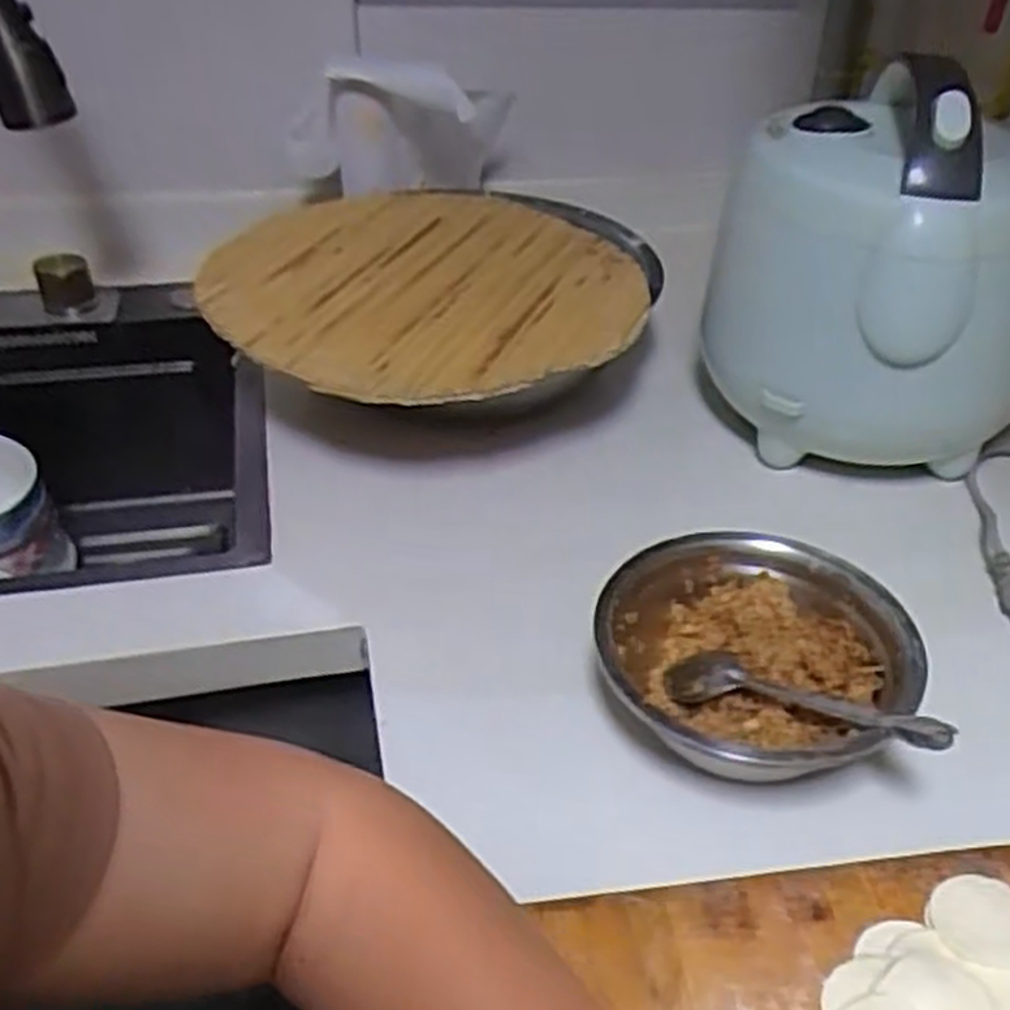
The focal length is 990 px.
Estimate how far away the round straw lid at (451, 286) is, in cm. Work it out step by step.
Edges: (194, 297), (654, 297)
Physical span ≈ 35.3 cm
Span in pixels = 654 - 194 = 460 px
Distance = focal length × physical span / span in pixels = 990 × 35.3 / 460 = 76.0 cm
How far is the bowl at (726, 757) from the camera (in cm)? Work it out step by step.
Edges: (596, 653), (927, 653)
Physical span ≈ 18.4 cm
Span in pixels = 927 - 596 = 331 px
Distance = focal length × physical span / span in pixels = 990 × 18.4 / 331 = 55.0 cm
